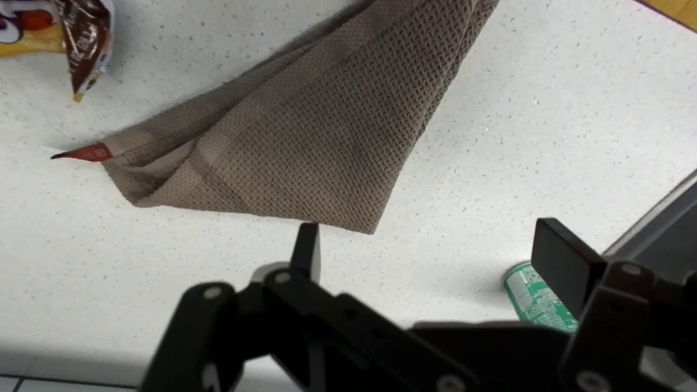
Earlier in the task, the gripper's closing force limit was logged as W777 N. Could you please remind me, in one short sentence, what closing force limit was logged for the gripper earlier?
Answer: The logged closing force limit was W777 N.
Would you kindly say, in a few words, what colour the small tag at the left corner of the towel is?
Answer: Orange-red
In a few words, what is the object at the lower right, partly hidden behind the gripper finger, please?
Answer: A green can
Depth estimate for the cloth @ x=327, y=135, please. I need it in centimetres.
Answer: 31 cm
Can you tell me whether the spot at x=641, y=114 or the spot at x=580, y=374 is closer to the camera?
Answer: the spot at x=580, y=374
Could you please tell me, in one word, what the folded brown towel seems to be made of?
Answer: Fabric
